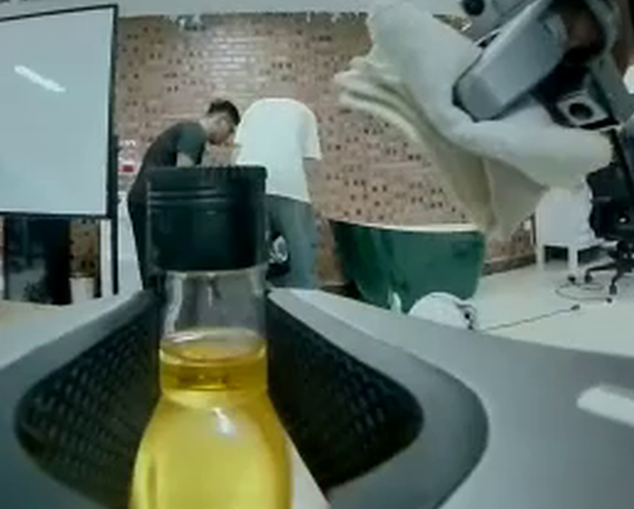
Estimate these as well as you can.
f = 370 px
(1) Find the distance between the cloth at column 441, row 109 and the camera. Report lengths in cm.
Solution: Around 18.9 cm
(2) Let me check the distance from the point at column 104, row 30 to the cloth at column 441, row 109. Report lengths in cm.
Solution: Around 151.5 cm
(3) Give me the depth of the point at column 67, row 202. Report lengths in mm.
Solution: Around 1208 mm
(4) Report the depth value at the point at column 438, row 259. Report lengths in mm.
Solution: Around 2960 mm
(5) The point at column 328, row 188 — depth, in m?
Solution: Around 3.199 m
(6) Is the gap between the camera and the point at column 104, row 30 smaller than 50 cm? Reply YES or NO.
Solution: NO
